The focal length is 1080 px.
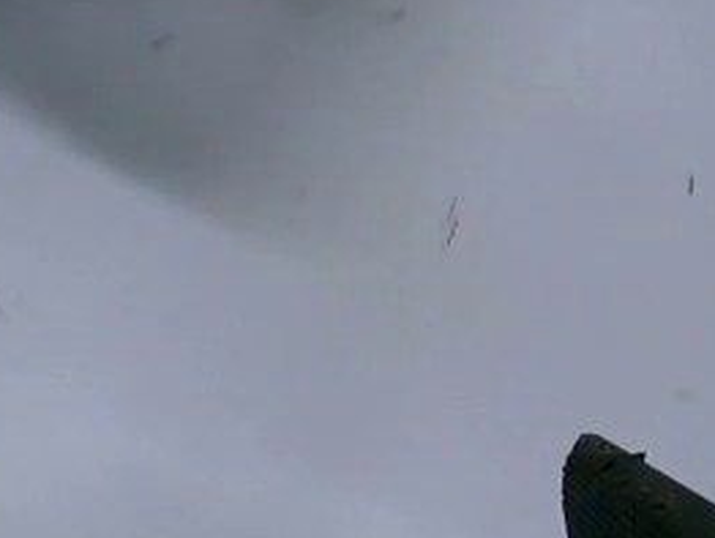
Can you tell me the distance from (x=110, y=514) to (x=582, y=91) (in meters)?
0.232

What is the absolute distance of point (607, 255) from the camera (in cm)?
40.8

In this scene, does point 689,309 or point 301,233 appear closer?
point 301,233

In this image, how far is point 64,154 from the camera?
0.324 m

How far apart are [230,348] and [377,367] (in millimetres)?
53

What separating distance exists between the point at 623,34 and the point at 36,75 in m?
0.225

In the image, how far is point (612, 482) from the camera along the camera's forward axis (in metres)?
0.127

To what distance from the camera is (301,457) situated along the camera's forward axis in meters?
0.347

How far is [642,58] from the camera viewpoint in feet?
1.397

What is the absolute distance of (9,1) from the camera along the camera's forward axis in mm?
321

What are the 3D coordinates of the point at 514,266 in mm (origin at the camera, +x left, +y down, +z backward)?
(-56, -1, -390)

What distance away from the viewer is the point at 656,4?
1.416ft

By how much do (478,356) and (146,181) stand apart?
131 millimetres

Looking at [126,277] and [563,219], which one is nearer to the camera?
[126,277]

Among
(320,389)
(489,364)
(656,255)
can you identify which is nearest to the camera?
(320,389)

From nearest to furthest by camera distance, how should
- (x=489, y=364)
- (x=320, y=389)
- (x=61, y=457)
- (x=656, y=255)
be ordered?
(x=61, y=457)
(x=320, y=389)
(x=489, y=364)
(x=656, y=255)

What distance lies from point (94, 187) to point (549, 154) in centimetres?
17.0

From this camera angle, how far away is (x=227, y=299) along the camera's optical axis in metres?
0.342

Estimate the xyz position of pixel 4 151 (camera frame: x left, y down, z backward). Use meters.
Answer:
(0.106, -0.035, -0.317)

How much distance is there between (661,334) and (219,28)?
20.2 cm

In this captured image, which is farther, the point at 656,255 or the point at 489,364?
the point at 656,255

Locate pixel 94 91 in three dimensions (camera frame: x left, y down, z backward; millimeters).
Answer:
(82, -55, -330)

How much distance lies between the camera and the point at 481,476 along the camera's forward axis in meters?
0.376
